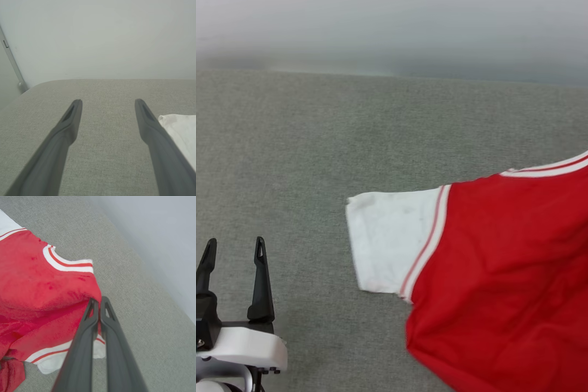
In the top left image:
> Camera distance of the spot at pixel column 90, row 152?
~8.7in
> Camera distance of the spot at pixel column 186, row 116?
~9.8in
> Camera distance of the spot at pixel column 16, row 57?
~29.5in
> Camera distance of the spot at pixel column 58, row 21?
~23.1in
